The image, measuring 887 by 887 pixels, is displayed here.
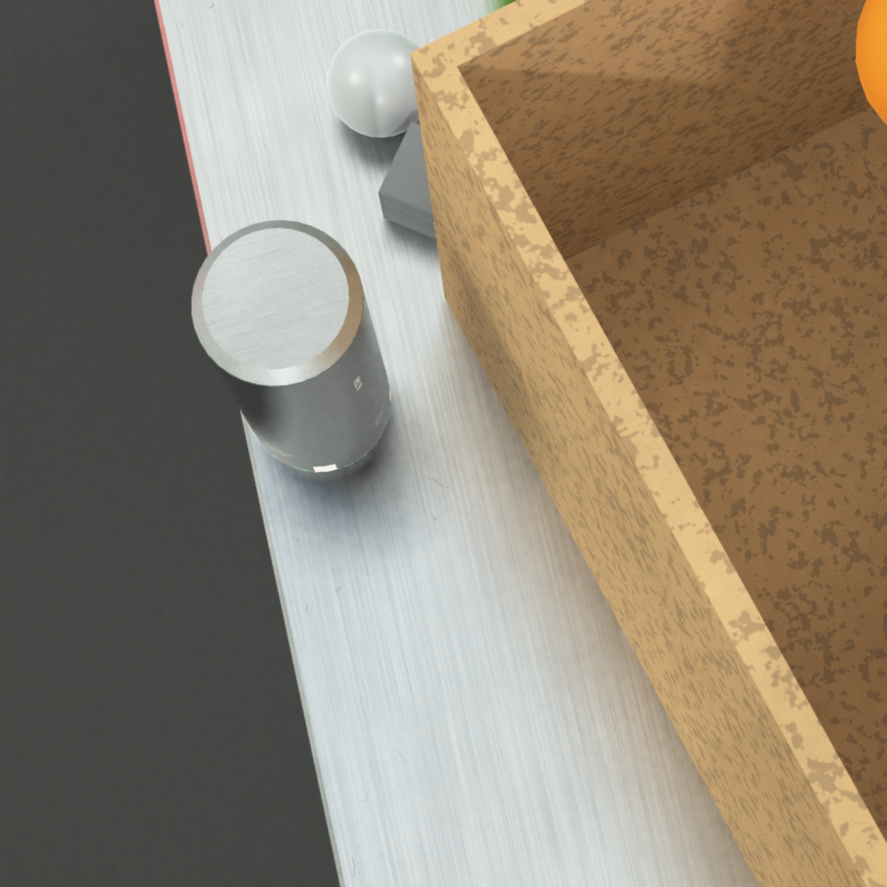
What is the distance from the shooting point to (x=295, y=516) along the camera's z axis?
724mm

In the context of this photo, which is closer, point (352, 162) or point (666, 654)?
point (666, 654)

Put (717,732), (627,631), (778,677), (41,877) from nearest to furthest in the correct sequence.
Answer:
(778,677) < (717,732) < (627,631) < (41,877)

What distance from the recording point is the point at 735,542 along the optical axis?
0.71 meters

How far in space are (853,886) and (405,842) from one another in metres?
0.24

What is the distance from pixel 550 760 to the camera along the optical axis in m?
0.70

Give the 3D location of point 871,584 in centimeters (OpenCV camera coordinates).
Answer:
(15.3, 5.0, 70.6)

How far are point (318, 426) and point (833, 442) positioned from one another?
0.635ft

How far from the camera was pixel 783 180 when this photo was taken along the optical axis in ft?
2.43

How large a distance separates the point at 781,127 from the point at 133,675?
86.7 cm

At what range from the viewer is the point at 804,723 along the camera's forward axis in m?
0.48

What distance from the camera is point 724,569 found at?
49.1 cm

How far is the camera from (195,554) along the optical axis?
147.3 cm

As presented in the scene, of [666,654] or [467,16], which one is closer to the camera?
[666,654]

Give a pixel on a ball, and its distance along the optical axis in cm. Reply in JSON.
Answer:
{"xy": [374, 83], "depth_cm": 71.9}

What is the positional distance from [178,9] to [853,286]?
0.28m

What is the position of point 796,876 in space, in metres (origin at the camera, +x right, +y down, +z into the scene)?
(0.104, 0.128, 0.585)

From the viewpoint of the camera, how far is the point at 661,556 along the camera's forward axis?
0.53m
